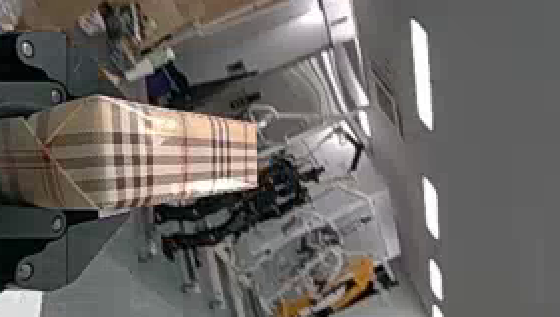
The distance between the lens and the spot at pixel (224, 106) is 16.5 feet.
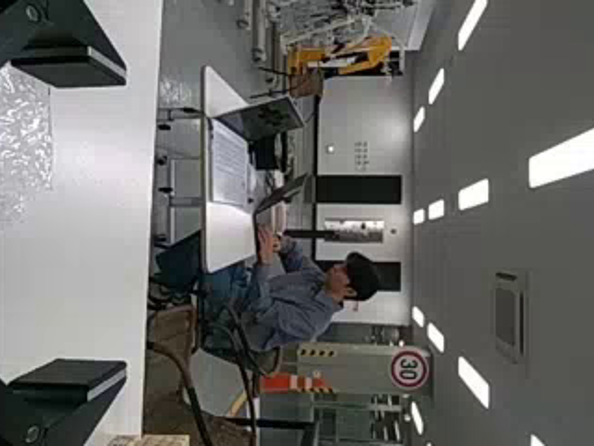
The distance between the lens and the spot at pixel (206, 136) is 3.8 feet.
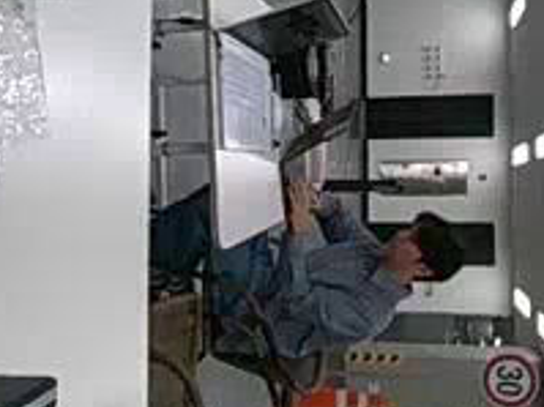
The distance between the lens and the spot at pixel (285, 159) is 5.6 feet.
